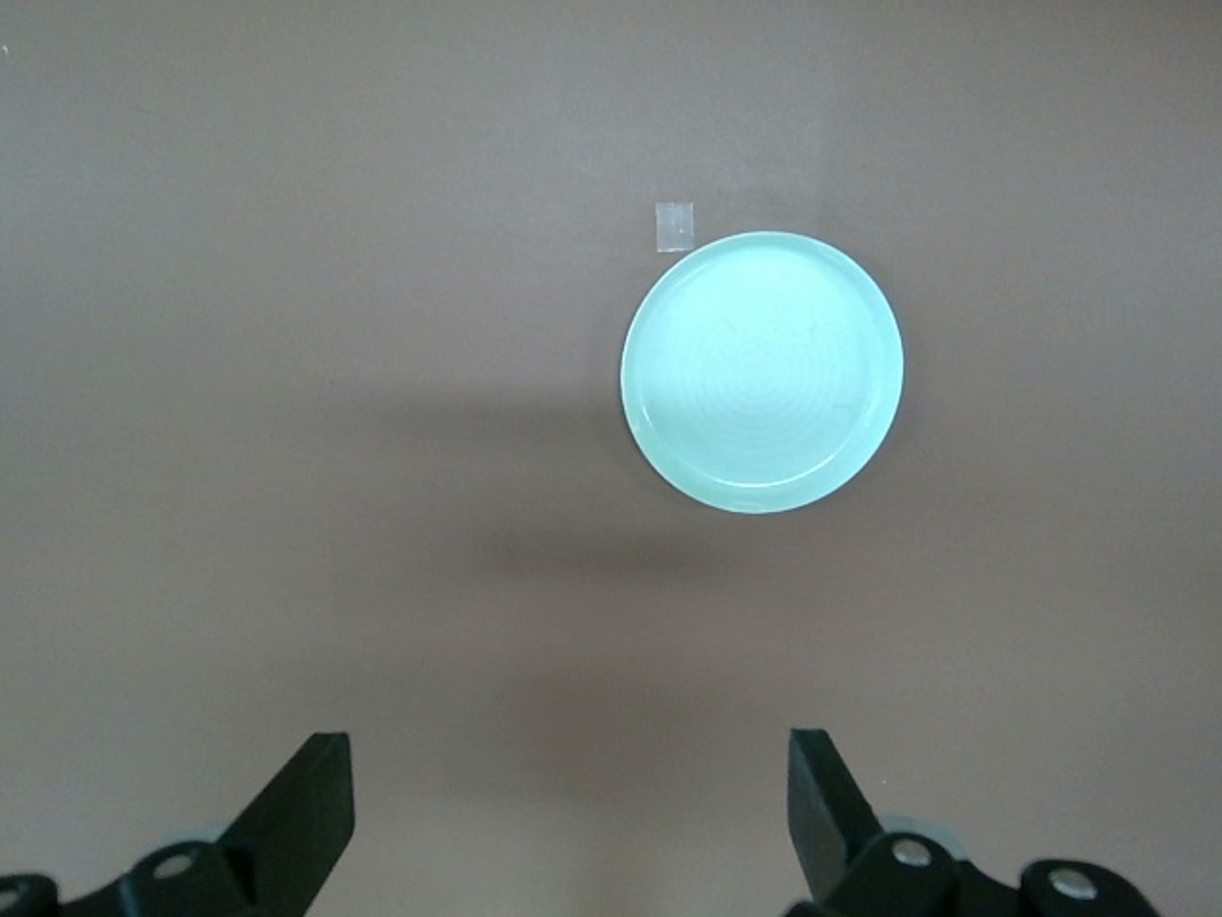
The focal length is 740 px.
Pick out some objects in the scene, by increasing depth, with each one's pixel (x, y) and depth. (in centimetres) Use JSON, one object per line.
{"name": "clear tape piece", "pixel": [674, 226], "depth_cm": 47.3}
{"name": "light turquoise plate", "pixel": [760, 373], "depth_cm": 49.7}

